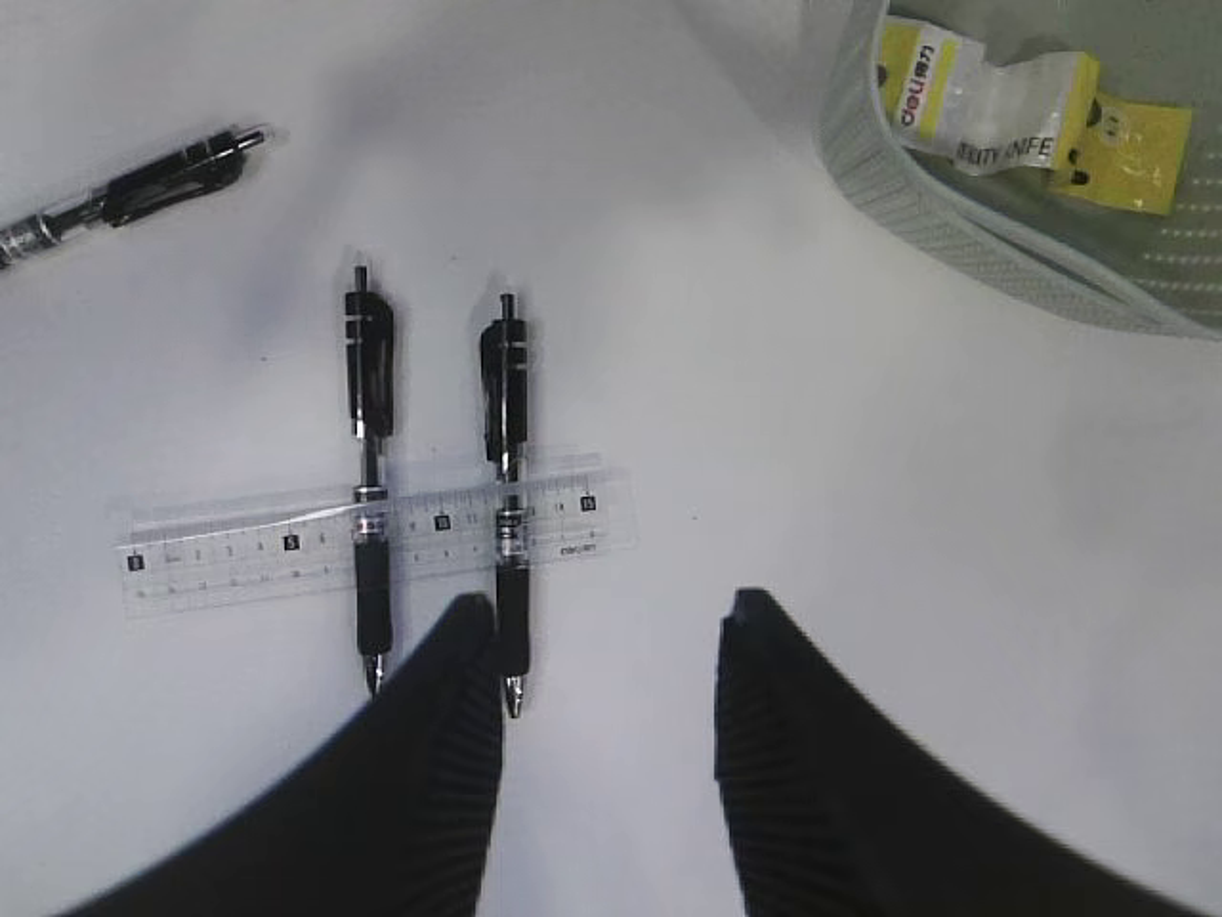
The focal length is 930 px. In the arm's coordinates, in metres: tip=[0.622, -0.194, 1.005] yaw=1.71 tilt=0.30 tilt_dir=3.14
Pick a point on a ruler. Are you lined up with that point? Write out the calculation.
Ruler: pixel (197, 558)
Going straight down, the gripper lands at: (568, 414)
Error right in the image ≈ -0.126 m
Error up in the image ≈ -0.046 m
Image right, in the arm's axes = (cos(yaw), sin(yaw)) = (cos(1.71), sin(1.71)) = (-0.139, 0.990)
Image up, in the arm's axes = (-sin(yaw), cos(yaw)) = (-0.990, -0.139)
Move = error right × image right + error up × image up = -0.126 × (-0.139, 0.990) + (-0.046) × (-0.990, -0.139) = (0.063, -0.118) m
New position = tip + move = (0.622, -0.194) + (0.063, -0.118) = (0.685, -0.312) m
Distance to move = √(0.063² + (-0.118)²) = 0.134 m
Lined up (within 0.02 m)? 0.134 ≥ 0.02, so no
